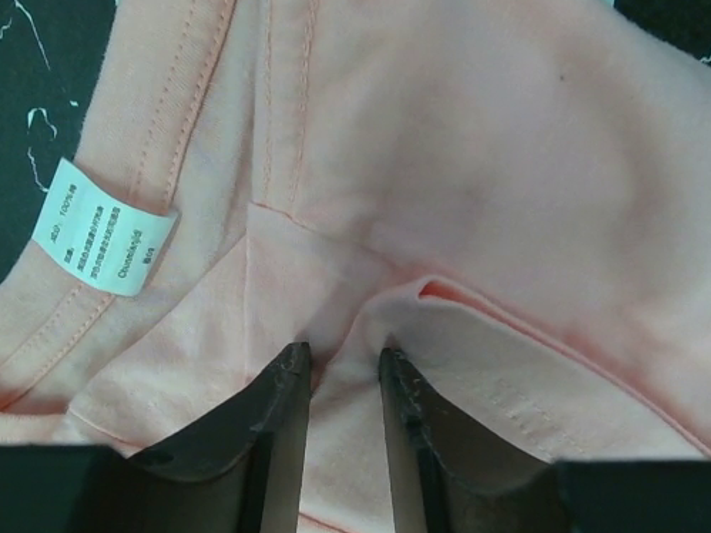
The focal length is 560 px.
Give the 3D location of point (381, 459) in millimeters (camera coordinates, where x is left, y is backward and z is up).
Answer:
(-7, -153, -54)

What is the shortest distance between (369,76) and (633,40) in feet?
0.18

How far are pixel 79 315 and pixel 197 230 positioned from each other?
0.146ft

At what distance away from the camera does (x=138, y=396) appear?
15.5 centimetres

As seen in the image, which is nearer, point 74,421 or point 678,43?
point 678,43

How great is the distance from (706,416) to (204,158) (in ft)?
0.47

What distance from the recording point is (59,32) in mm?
137

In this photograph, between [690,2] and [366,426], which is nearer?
[690,2]

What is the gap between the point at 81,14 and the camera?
136mm

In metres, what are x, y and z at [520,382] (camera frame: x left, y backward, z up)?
(-0.042, -0.141, -0.030)

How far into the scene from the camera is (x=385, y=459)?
0.502 ft

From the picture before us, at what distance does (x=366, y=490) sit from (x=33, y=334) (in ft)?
0.35

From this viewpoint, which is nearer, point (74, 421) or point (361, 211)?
point (361, 211)

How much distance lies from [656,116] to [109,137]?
0.13 meters

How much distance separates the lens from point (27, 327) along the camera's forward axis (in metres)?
0.16

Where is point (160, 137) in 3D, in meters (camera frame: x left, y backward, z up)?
(0.049, -0.141, 0.032)

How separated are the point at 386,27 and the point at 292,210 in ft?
0.15

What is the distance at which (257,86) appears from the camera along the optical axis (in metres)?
0.13

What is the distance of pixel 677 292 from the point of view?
0.437 feet

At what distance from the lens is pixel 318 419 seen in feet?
0.49

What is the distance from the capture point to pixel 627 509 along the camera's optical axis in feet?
0.10
